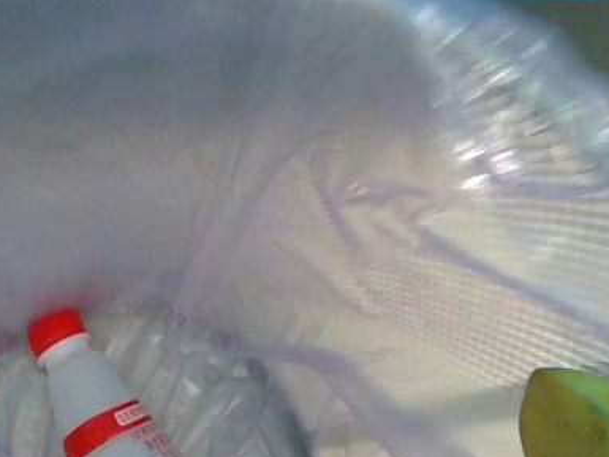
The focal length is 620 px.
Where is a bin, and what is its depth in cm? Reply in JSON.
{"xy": [24, 87], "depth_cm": 16.8}
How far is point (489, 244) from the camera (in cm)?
16.7
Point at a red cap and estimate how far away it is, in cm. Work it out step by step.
Location: (59, 324)
Edge pixels: (29, 342), (80, 316)
Apparent size = sqrt((80 - 29)**2 + (342 - 316)**2) = 57 px
Physical size ~ 3.0 cm
Depth = focal length * physical size / apparent size = 620 * 3.0 / 57 = 32.6 cm
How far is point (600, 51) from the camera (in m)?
0.424
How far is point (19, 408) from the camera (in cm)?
33.8
